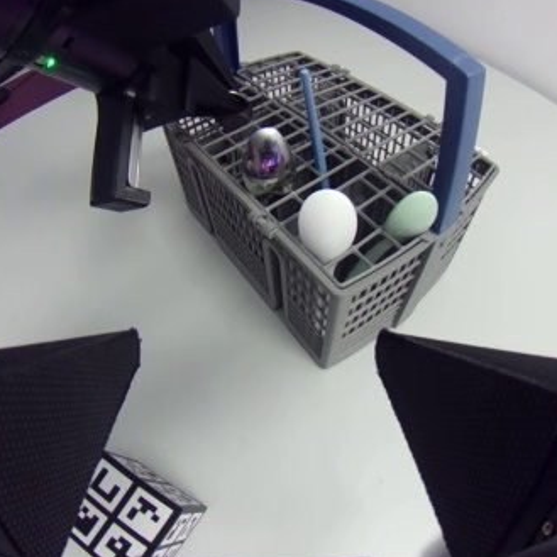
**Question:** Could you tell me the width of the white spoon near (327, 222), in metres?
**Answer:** 0.031 m

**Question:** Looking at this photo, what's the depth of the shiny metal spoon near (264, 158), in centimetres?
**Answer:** 19.6 cm

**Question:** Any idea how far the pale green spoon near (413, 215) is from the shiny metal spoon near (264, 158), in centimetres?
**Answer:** 8.0 cm

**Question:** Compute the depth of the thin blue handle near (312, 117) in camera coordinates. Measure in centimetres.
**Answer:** 18.5 cm

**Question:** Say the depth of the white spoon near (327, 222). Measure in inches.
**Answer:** 6.7 in

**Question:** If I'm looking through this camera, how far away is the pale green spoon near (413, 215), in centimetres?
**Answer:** 17.0 cm

